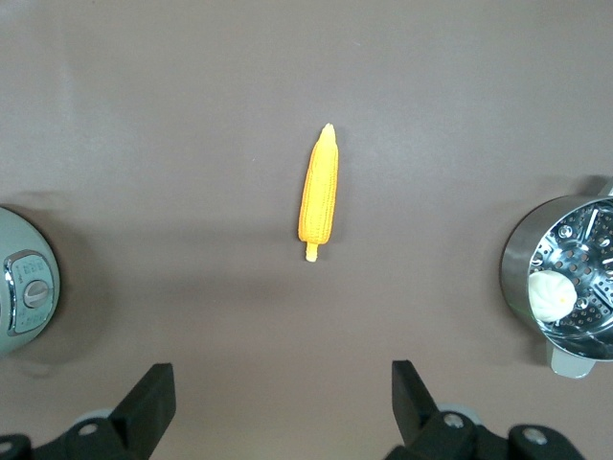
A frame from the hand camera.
[request] Does a 0.068 m opening suffice to grasp the corn across its width? True or false?
[reply] true
[request] What's the biggest dimension of the corn? Report lengths in m.
[reply] 0.211 m
